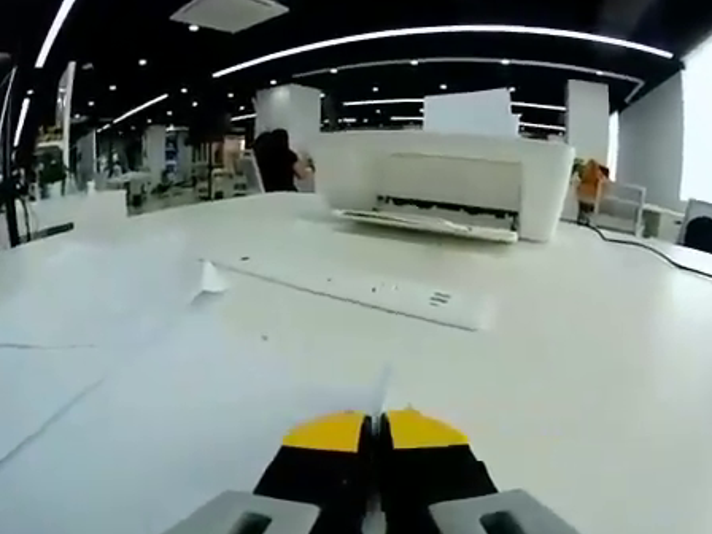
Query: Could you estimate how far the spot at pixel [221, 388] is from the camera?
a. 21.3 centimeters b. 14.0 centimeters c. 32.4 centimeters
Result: b
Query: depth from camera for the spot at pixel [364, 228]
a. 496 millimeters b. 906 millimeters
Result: a
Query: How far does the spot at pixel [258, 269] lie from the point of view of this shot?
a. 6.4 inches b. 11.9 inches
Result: b
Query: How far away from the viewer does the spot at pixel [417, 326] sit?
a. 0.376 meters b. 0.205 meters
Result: b
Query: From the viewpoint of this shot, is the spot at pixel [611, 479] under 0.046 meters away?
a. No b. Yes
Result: a
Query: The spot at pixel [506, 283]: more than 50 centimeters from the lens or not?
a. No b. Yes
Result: a
